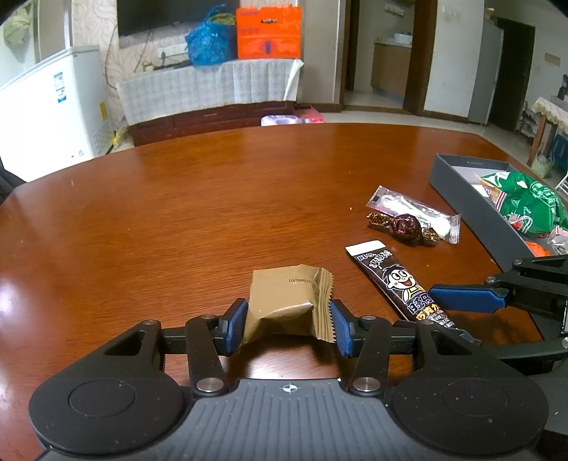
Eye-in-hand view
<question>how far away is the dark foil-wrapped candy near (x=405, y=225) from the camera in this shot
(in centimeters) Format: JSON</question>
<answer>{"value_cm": 24.1}</answer>
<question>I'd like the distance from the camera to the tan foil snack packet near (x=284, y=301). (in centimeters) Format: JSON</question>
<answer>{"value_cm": 14.7}</answer>
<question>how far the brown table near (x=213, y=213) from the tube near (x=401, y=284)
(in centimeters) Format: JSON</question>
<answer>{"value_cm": 20.4}</answer>
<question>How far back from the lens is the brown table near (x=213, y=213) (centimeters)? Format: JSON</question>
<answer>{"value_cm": 28.2}</answer>
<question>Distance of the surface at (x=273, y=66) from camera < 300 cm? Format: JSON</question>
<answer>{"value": true}</answer>
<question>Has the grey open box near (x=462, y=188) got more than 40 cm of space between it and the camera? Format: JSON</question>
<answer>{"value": false}</answer>
